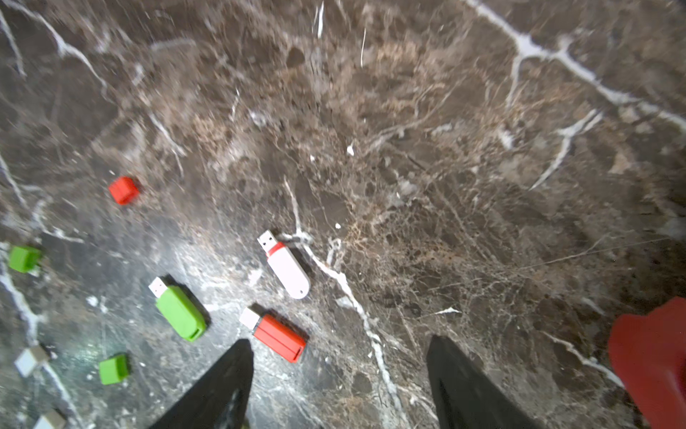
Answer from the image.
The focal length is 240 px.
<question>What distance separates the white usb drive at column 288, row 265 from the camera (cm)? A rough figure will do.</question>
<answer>18 cm.</answer>
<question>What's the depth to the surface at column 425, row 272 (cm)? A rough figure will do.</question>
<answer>18 cm.</answer>
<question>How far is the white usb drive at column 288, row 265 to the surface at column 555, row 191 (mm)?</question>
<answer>205 mm.</answer>
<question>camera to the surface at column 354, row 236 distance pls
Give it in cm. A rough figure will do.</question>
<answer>19 cm.</answer>
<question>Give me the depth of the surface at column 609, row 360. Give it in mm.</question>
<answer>168 mm.</answer>
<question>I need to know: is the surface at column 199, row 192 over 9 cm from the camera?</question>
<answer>Yes.</answer>
